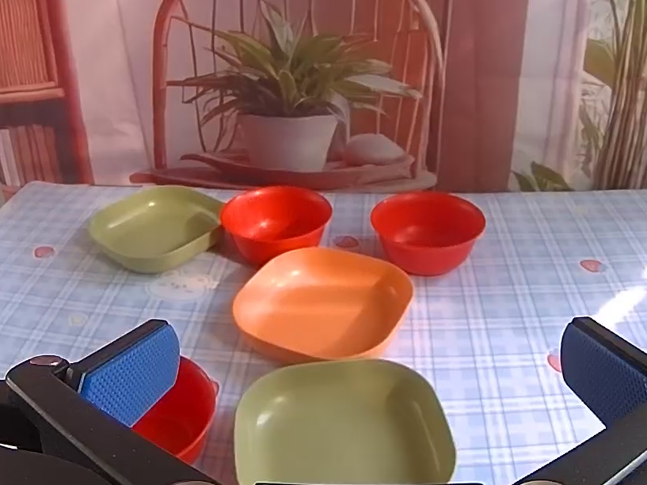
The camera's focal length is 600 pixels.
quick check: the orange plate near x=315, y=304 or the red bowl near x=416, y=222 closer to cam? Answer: orange plate
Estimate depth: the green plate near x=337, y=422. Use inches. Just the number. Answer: 16.3
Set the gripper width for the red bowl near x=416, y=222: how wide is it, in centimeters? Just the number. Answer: 10.7
